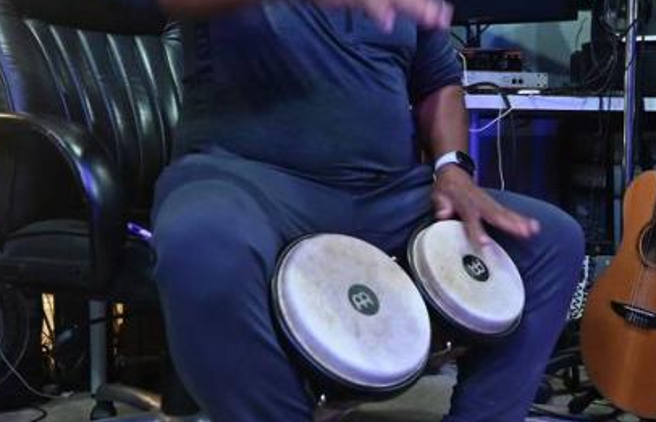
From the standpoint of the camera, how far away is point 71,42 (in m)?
1.71

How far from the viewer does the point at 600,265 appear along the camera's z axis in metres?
2.84

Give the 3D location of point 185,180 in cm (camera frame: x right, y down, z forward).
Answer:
(-24, -5, 136)

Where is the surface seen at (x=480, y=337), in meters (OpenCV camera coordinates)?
(0.23, 0.19, 1.25)

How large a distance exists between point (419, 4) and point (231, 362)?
21.7 inches

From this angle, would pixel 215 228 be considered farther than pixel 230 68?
No

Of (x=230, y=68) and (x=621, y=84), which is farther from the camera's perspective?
(x=621, y=84)

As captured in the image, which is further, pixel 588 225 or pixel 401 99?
pixel 588 225

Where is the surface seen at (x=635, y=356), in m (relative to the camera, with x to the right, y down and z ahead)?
(0.71, 0.33, 1.90)

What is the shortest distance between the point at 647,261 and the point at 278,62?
1.05 metres

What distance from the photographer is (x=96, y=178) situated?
1313 mm

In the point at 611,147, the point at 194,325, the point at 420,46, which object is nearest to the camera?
the point at 194,325

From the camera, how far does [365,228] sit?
56.7 inches

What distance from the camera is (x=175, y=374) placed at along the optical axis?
1635 millimetres

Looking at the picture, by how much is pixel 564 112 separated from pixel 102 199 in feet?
5.82

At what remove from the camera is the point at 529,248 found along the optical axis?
1.44 meters

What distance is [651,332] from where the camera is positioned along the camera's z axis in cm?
188

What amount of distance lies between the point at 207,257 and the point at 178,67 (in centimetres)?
90

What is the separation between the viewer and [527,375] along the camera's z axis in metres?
1.39

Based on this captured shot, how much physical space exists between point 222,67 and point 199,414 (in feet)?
2.33

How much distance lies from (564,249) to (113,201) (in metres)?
0.78

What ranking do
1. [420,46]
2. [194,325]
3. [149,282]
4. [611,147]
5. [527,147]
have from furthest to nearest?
[527,147] > [611,147] > [420,46] > [149,282] > [194,325]

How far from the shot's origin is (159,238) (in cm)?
118
